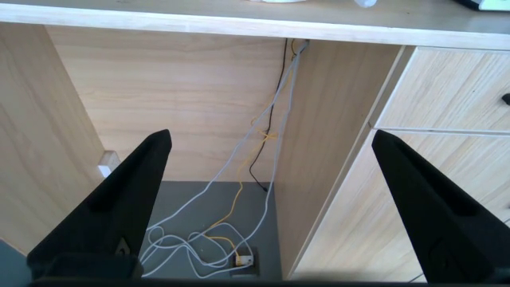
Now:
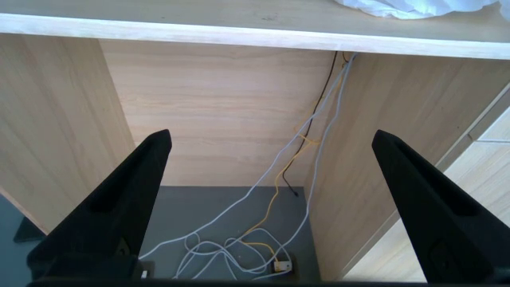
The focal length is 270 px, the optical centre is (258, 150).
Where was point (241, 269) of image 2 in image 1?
[201, 262]
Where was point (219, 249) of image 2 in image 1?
[182, 242]
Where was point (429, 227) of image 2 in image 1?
on the gripper
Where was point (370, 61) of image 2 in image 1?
[313, 54]
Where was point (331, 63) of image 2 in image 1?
[283, 55]
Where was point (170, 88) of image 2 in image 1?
[126, 81]
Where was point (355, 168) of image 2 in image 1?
[303, 162]
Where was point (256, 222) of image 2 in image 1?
[222, 216]
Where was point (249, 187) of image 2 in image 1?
[219, 182]
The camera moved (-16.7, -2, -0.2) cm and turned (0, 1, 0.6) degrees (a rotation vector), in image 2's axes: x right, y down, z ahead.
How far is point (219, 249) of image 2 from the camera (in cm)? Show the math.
Same point in image 1: (182, 242)
Lens distortion: small
Without the rotation = (182, 242) rotated by (0, -1, -0.6) degrees = (178, 243)
Shift in x = 178 - 219 = -41 px
Pixels from centre = 178 - 258 = -80 px
Depth = (focal length × move right - pixels from centre × move ahead) / shift = (270 × (-16.7) - (-80) × (-0.2)) / (-41) = (-4509 - 16) / (-41) = -4525 / (-41) = 110.4 cm
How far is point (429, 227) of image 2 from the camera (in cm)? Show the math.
Same point in image 1: it moves with the camera, so can't triangulate
Depth by eye ≈ 9.2 cm
